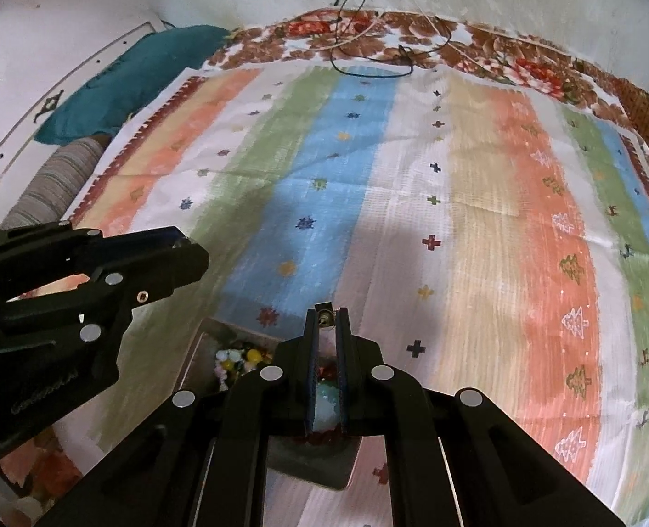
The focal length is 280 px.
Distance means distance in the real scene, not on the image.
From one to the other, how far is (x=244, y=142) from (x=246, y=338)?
1.084 ft

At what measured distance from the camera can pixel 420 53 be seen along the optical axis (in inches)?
20.80

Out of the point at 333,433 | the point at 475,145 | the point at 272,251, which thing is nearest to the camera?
the point at 333,433

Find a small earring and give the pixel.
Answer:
(324, 315)

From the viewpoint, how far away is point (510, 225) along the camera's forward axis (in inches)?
11.01

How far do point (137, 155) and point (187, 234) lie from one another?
328 mm

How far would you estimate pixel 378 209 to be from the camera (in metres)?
0.315

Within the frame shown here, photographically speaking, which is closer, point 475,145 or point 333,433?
point 333,433

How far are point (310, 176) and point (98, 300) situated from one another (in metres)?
0.321

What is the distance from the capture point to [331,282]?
0.917ft

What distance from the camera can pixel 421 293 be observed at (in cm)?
25.8

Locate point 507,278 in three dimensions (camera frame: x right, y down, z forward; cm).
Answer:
(19.1, 1.7, 25.1)

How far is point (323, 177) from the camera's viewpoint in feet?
1.157

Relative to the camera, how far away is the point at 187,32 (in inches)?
24.78

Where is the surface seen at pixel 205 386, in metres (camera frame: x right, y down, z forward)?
(-0.105, 0.109, 0.218)

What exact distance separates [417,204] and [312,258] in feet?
0.445

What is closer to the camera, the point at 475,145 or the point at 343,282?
the point at 343,282

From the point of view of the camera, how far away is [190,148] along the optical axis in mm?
442
